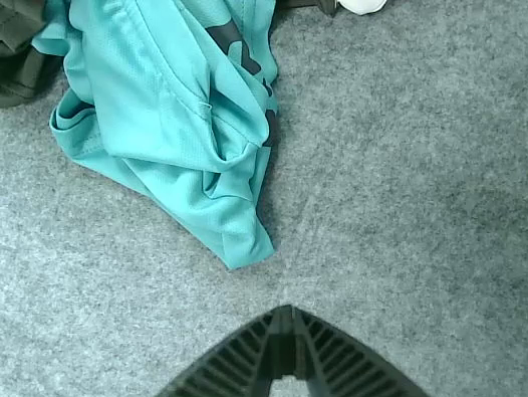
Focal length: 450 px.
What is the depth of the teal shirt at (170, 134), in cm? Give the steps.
Physical size ≈ 12.0 cm
Endpoints: (54, 134), (269, 134)
Apparent size = 269 - 54 = 215 px
Depth = focal length × physical size / apparent size = 450 × 12.0 / 215 = 25.1 cm
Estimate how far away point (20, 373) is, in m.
0.278
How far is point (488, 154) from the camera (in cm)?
26.6
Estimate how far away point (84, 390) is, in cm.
27.6
